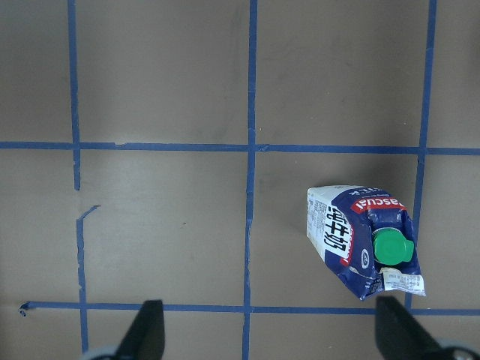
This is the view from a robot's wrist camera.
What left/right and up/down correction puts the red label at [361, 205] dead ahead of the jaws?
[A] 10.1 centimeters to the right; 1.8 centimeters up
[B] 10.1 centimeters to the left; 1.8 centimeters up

A

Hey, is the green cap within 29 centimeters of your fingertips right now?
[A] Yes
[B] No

A

